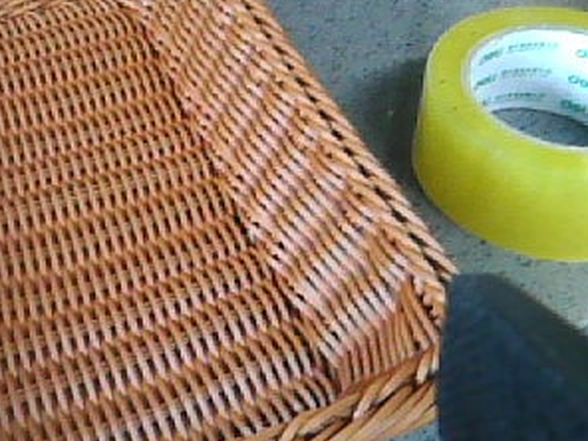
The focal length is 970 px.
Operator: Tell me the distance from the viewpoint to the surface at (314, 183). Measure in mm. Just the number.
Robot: 371
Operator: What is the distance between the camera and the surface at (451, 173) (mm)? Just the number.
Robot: 415
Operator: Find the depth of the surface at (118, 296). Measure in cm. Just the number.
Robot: 37.4
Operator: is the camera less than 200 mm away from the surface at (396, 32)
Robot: No
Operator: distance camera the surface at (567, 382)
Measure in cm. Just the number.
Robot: 8.6
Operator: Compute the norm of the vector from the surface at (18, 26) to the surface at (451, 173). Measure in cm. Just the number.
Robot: 23.1
